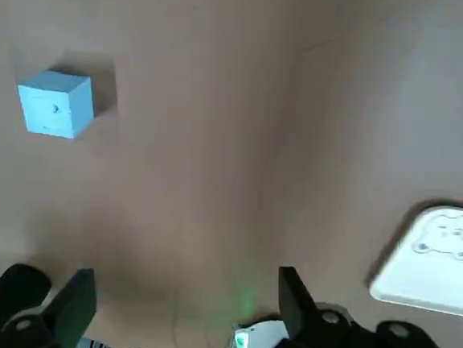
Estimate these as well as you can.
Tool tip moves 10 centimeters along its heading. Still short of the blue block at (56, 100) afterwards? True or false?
true
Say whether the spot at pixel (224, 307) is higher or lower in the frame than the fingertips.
lower
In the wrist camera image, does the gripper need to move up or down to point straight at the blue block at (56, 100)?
up
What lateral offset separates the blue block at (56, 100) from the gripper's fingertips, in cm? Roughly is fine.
17 centimeters left
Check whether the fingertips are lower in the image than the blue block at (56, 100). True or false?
true
